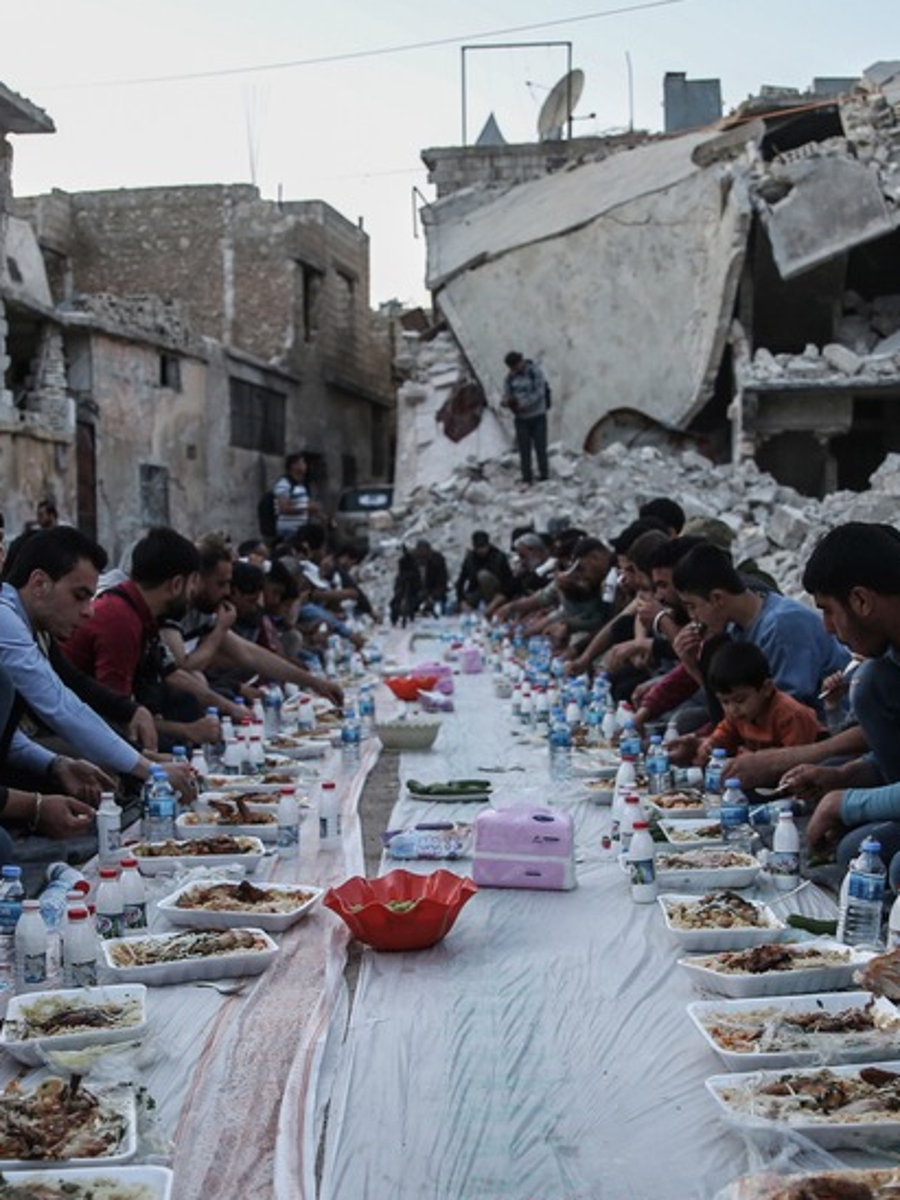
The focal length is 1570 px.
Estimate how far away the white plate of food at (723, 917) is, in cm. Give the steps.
Opposite edges: (668, 931), (783, 921)
True size ≈ 32.6 cm
Apparent size = √((783 - 668)² + (931 - 921)²) = 115 px
Depth = focal length × true size / apparent size = 1570 × 32.6 / 115 = 445.1 cm
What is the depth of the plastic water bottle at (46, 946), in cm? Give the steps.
Opposite edges: (40, 897), (42, 988)
True size ≈ 25.1 cm
Apparent size = √((42 - 40)² + (988 - 897)²) = 91 px
Depth = focal length × true size / apparent size = 1570 × 25.1 / 91 = 433.0 cm
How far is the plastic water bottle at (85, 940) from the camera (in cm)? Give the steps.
Opposite edges: (82, 896), (82, 986)
True size ≈ 24.4 cm
Apparent size = 986 - 896 = 90 px
Depth = focal length × true size / apparent size = 1570 × 24.4 / 90 = 425.6 cm
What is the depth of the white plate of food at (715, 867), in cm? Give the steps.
Opposite edges: (656, 873), (761, 866)
True size ≈ 33.6 cm
Apparent size = √((761 - 656)² + (873 - 866)²) = 105 px
Depth = focal length × true size / apparent size = 1570 × 33.6 / 105 = 502.4 cm
